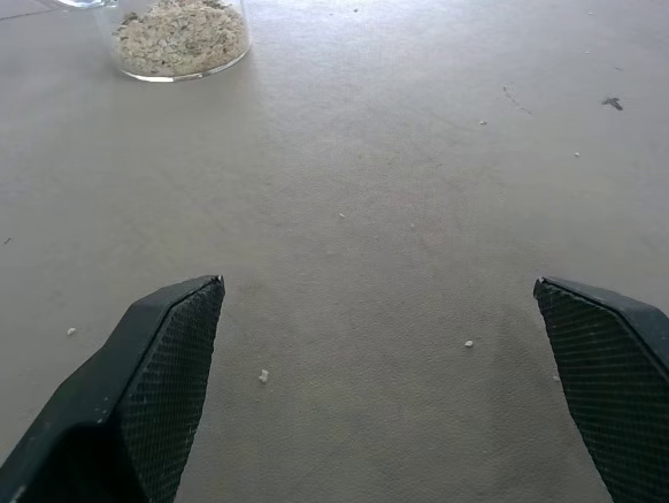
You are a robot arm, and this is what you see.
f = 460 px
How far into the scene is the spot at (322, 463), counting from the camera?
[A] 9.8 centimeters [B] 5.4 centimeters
[A]
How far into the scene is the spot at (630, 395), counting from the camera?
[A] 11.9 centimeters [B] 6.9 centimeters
[B]
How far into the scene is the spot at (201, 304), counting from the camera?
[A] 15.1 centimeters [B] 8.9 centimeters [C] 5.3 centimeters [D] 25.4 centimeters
[B]
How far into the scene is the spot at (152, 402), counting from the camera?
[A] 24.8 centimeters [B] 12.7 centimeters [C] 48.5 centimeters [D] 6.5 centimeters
[D]
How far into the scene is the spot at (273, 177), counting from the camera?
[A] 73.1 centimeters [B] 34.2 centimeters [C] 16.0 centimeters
[C]
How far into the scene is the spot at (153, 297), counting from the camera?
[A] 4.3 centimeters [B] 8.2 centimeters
[B]
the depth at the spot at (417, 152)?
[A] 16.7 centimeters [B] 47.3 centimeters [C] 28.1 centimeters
[A]
